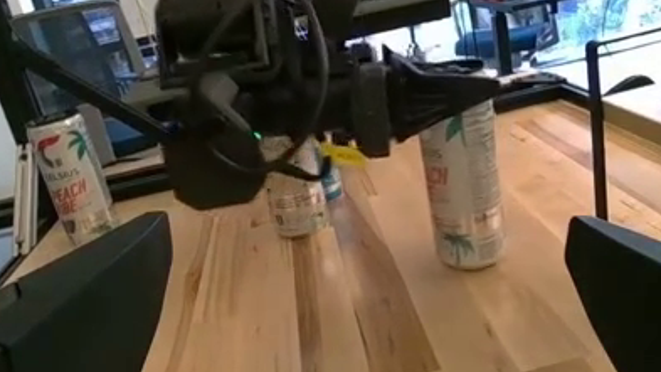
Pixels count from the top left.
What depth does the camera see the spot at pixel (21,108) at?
70 centimetres
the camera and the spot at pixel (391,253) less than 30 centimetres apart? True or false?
false
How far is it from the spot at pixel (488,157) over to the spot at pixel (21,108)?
60 centimetres
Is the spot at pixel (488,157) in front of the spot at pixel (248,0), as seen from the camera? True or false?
false
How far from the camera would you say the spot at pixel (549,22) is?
299 centimetres
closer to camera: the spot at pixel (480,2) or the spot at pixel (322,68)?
the spot at pixel (322,68)
